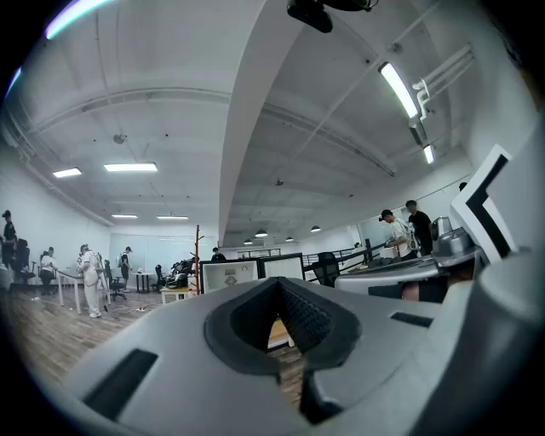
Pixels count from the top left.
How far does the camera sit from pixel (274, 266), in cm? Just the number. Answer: 89
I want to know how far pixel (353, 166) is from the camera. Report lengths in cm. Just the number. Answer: 351
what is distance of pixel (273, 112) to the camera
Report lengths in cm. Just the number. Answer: 172
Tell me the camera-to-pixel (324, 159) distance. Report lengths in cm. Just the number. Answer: 319
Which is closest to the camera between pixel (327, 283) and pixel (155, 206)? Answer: pixel (327, 283)
